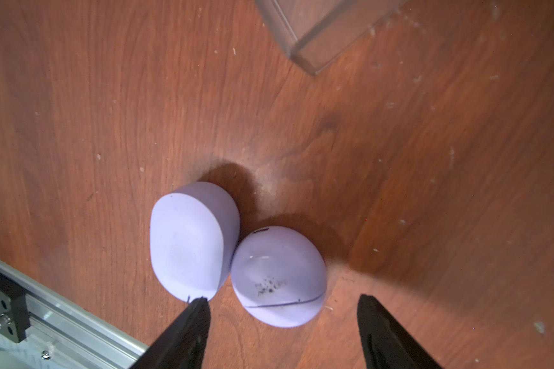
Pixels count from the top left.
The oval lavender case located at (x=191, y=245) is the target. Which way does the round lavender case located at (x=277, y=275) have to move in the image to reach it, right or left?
Left.
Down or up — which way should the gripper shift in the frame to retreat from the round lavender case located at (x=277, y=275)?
Down.
